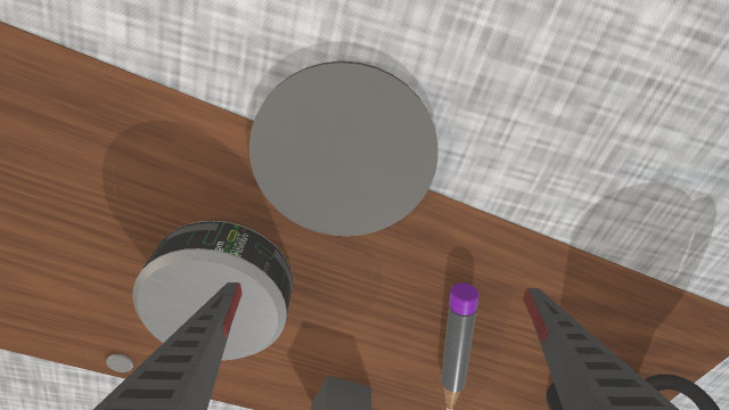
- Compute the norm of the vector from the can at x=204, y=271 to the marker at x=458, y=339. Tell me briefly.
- Around 16.3 centimeters, point to point.
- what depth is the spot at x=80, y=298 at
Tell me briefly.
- Somewhere near 27.5 centimeters.
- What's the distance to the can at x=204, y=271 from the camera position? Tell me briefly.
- It's about 21.9 centimeters away.
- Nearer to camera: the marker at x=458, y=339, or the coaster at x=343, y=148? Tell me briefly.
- The coaster is the nearer one.
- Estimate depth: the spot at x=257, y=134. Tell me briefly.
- Roughly 21.3 centimeters.
